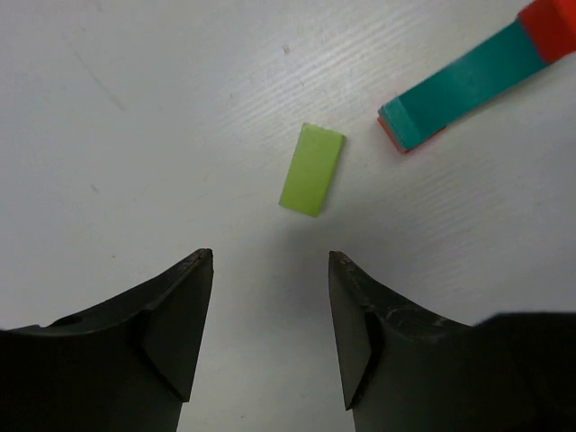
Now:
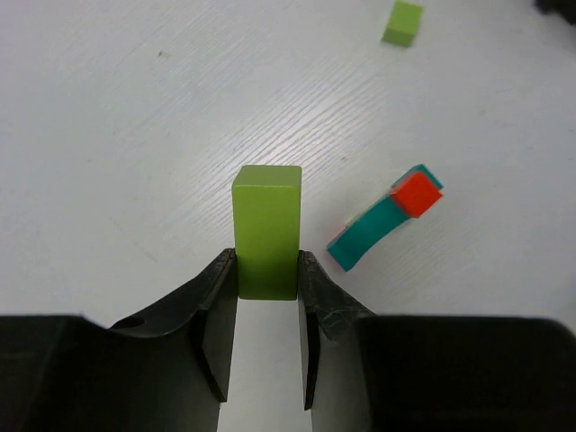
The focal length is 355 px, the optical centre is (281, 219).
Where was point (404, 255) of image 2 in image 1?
[497, 151]
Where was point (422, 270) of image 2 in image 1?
[520, 180]
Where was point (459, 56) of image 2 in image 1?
out of view
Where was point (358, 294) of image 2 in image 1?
[410, 202]
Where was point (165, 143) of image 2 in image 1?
out of view
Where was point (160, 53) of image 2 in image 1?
out of view
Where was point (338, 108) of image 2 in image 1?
out of view
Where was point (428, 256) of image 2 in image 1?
[537, 160]
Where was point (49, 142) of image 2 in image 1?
out of view
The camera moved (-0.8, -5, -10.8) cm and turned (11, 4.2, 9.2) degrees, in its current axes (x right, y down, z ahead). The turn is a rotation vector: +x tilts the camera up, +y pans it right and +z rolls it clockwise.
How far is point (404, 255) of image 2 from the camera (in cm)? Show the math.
In image 1: (497, 151)
Lens distortion: small
Without the rotation = (497, 151) rotated by (-11, -4.2, -9.2) degrees = (451, 192)
Disparity in y = 192 - 255 = -63 px
Pixels from centre = 192 - 219 = -27 px
Depth = (focal length × move down - pixels from centre × move ahead) / disparity = (355 × (-5) - (-27) × (-10.8)) / (-63) = (-1775 - 291.6) / (-63) = -2066.6 / (-63) = 32.8 cm
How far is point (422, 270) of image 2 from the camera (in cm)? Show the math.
In image 1: (520, 180)
Lens distortion: small
Without the rotation = (520, 180) rotated by (-11, -4.2, -9.2) degrees = (478, 215)
Disparity in x = 478 - 422 = 56 px
Pixels from centre = 478 - 281 = 197 px
Depth = (focal length × move right - pixels from centre × move ahead) / disparity = (355 × (-0.8) - 197 × (-10.8)) / 56 = (-284 - (-2127.6)) / 56 = 1843.6 / 56 = 32.9 cm
